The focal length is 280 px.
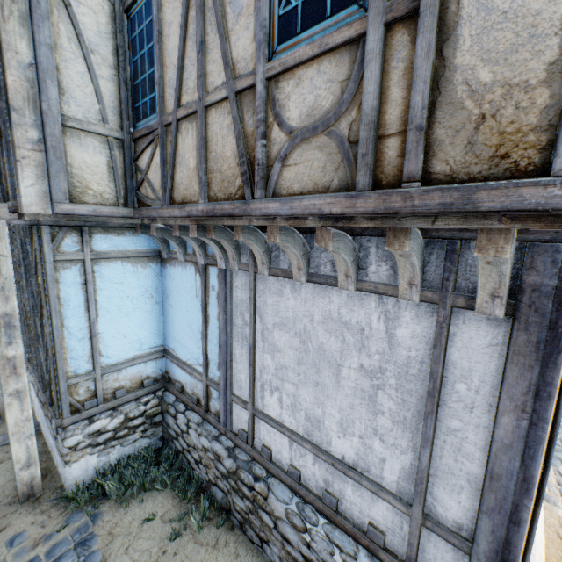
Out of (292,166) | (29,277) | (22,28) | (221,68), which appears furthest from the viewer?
(29,277)

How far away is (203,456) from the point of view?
4.14 metres

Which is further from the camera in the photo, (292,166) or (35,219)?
(35,219)

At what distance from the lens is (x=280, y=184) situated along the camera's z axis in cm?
211

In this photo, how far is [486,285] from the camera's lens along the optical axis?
68.0 inches

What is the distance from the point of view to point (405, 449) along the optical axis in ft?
7.56

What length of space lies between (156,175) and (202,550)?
181 inches

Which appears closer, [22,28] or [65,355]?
[22,28]

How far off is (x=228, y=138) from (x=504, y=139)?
6.46ft

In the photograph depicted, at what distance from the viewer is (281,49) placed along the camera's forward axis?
197 centimetres

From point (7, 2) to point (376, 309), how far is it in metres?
4.59

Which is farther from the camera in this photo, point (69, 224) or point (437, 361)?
point (69, 224)

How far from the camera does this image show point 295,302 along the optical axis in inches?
115

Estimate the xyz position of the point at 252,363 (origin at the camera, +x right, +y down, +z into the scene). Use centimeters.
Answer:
(-35, 100, 342)

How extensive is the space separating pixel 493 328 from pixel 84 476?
5569mm

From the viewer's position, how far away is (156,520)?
149 inches

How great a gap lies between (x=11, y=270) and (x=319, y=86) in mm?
4193

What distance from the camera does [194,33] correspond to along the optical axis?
259cm

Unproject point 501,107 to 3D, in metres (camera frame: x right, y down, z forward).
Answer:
(0.97, -0.76, 1.23)

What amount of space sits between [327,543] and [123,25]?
618cm

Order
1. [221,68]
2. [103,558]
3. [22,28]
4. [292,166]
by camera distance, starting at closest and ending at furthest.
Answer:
[292,166] → [221,68] → [22,28] → [103,558]

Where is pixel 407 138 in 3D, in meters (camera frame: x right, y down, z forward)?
(0.66, -0.74, 1.46)

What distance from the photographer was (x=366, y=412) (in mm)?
2504
